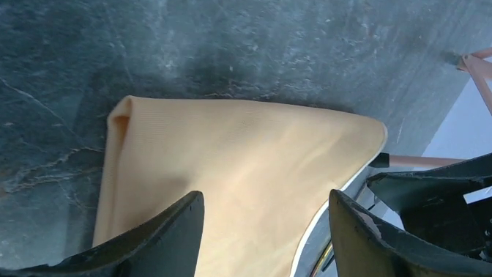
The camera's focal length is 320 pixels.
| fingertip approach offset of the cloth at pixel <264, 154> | 4.0 centimeters |
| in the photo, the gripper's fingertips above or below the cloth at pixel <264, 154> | below |
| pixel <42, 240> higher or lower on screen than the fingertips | lower |
